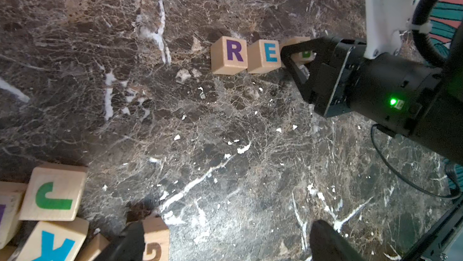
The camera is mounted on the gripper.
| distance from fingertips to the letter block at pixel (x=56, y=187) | 12 centimeters. |
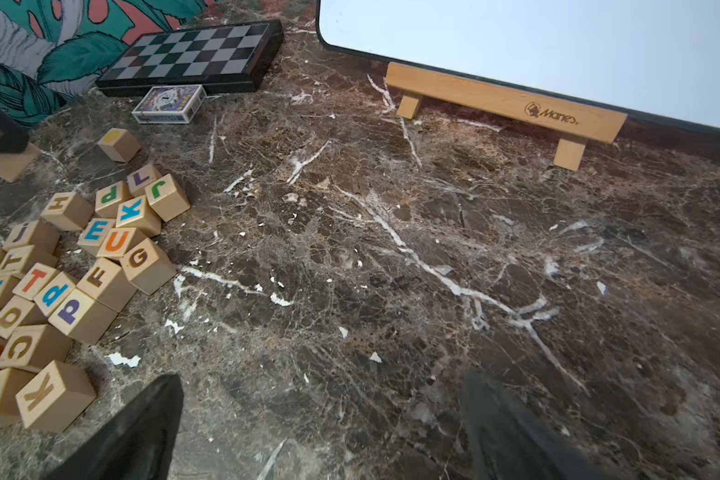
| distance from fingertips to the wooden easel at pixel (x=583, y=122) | 28 centimeters. |
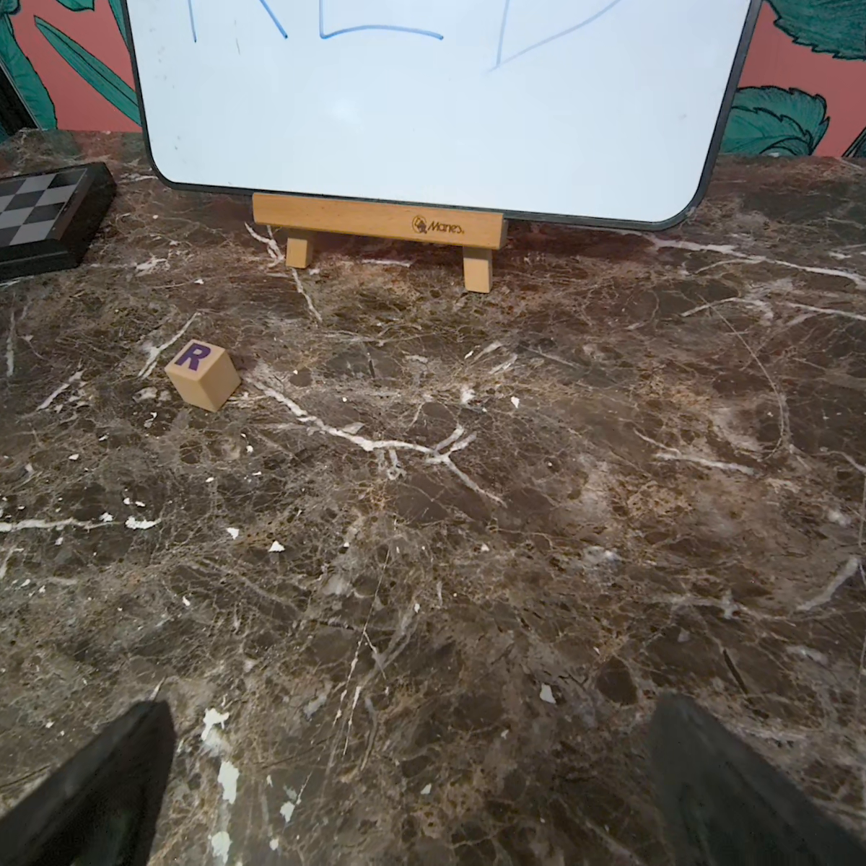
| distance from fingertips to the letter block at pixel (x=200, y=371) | 27 centimeters. |
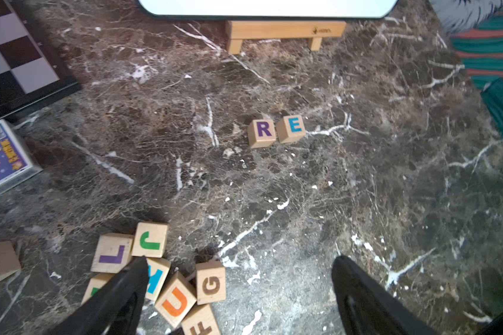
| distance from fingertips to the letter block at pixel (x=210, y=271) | 13 centimeters. |
